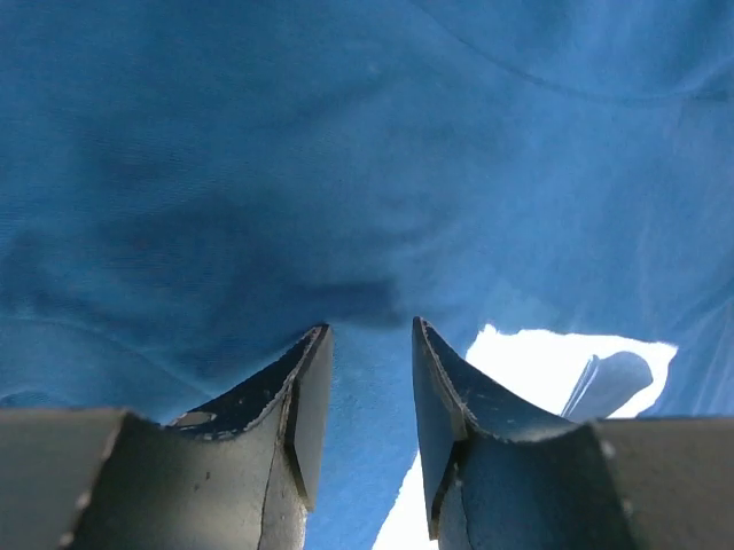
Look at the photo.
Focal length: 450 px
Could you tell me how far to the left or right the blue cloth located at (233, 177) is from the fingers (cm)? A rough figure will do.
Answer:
left by 3
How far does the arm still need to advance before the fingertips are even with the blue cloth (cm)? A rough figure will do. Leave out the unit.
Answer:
1
